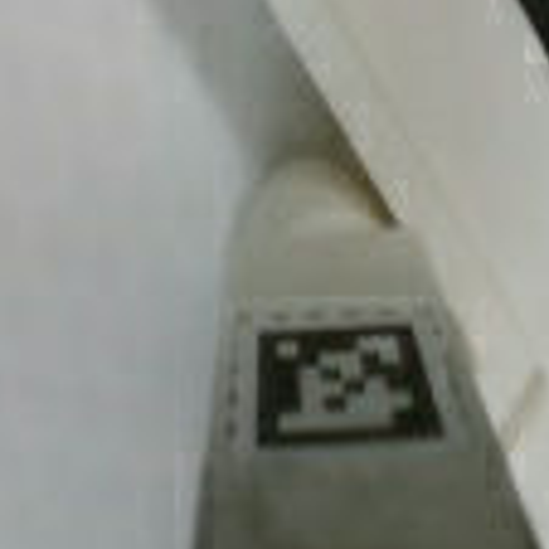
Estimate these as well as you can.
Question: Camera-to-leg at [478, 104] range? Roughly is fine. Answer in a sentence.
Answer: It's roughly 120 millimetres from the lens.

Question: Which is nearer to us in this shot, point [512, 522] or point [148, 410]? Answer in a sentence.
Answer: Point [512, 522] is nearer.

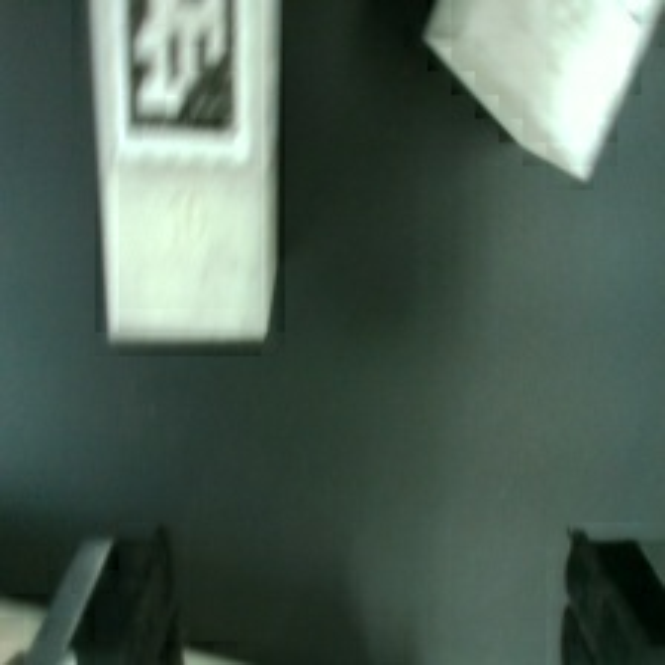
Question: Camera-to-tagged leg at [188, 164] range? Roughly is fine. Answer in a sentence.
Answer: It's roughly 86 millimetres from the lens.

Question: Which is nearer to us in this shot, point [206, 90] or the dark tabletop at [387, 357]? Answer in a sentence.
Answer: Point [206, 90] is nearer.

